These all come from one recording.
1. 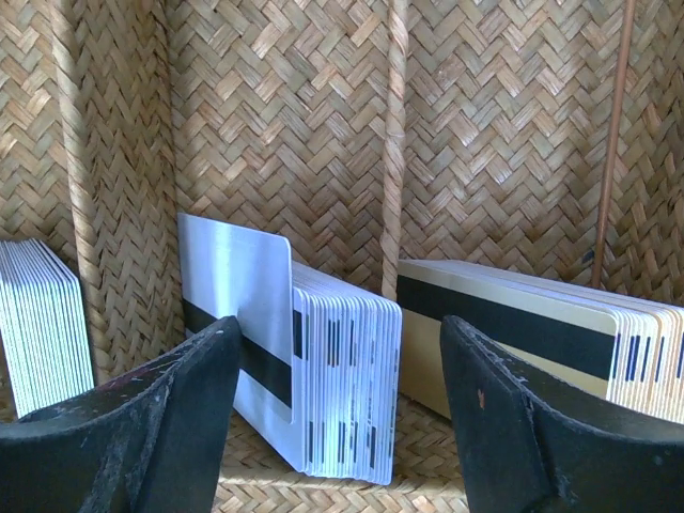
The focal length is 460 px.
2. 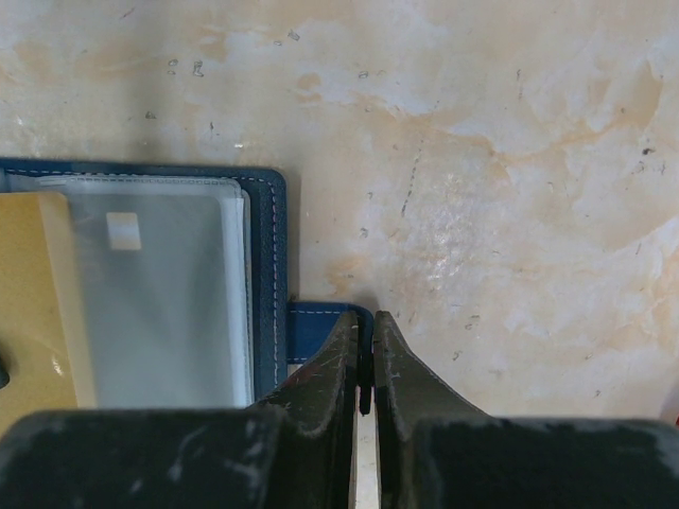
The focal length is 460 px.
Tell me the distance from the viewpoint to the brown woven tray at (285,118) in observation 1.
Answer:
0.18 m, roughly.
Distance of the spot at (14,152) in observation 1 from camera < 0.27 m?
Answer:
Yes.
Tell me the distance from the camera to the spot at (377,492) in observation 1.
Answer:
It's about 0.13 m away.
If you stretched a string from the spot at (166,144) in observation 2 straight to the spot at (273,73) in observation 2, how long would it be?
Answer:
I get 0.04 m.
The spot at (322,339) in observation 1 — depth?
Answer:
0.12 m or so.
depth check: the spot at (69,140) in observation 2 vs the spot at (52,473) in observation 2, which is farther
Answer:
Looks like the spot at (69,140) in observation 2.
